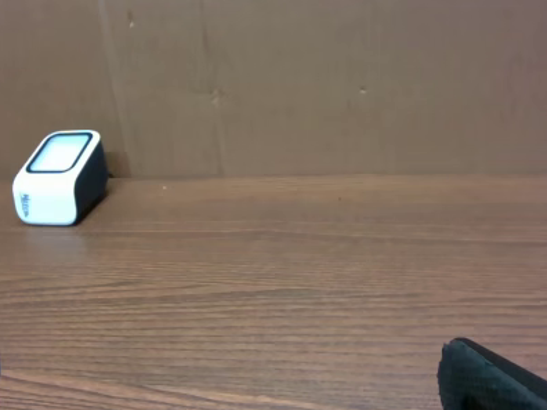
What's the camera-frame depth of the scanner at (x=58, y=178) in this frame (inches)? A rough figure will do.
22 in.

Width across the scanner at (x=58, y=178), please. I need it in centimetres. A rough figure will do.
12 cm.

